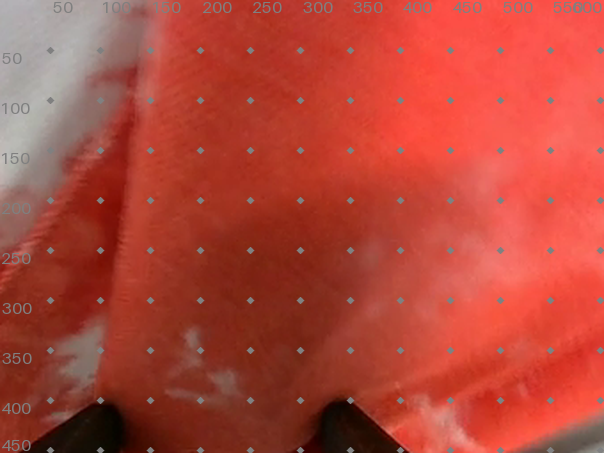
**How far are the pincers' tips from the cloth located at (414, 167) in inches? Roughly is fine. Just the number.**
3

